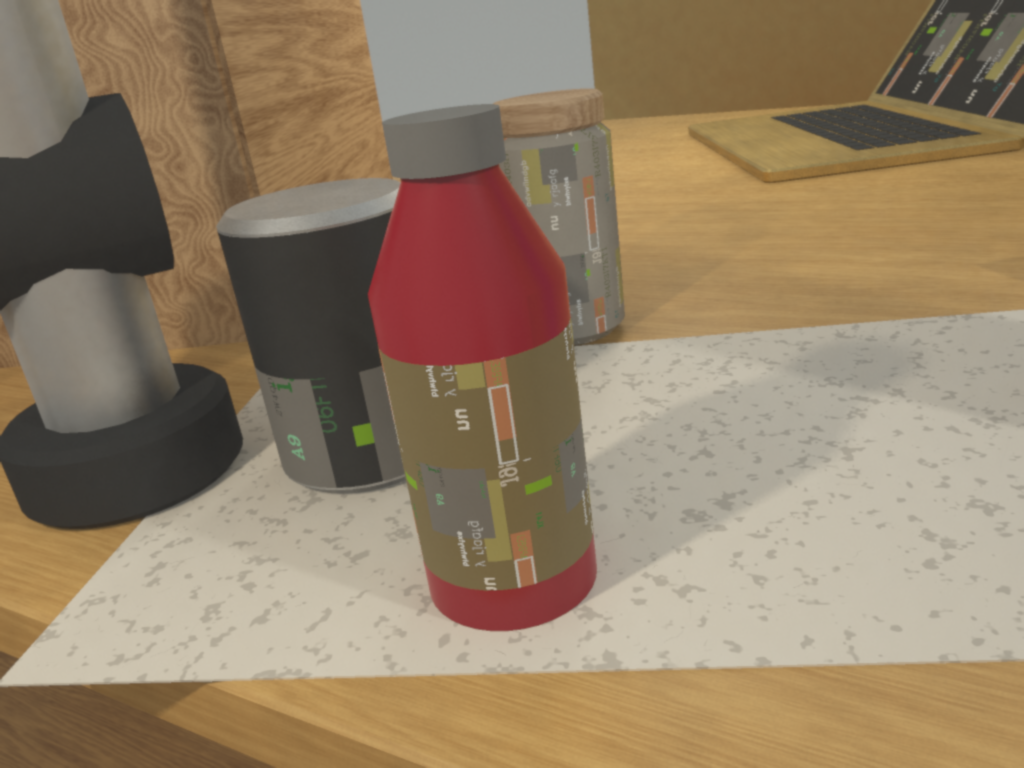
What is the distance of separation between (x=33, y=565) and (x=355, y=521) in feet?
0.40

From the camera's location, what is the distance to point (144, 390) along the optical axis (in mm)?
337

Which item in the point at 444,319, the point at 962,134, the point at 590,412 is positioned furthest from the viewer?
the point at 962,134

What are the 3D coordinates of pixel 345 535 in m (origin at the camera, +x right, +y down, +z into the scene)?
(-0.060, 0.055, 0.302)

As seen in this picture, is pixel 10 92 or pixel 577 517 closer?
pixel 577 517

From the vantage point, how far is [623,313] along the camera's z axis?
0.45 m

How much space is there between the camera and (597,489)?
309 millimetres

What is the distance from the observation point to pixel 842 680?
0.21 metres

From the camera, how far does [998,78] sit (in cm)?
78.7

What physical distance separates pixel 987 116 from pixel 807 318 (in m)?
0.49

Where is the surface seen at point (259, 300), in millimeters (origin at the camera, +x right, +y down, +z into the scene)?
(-90, -30, 299)

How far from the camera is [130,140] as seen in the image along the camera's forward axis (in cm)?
30.4

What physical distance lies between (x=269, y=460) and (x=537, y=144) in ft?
0.63

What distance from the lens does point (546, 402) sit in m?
0.22

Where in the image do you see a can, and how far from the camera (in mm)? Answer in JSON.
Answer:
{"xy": [317, 327], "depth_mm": 297}

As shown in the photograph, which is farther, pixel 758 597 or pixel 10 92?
pixel 10 92

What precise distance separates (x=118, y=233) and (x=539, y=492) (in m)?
0.19

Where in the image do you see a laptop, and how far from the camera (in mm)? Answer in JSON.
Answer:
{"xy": [910, 109], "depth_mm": 915}

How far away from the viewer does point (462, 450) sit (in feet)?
0.72
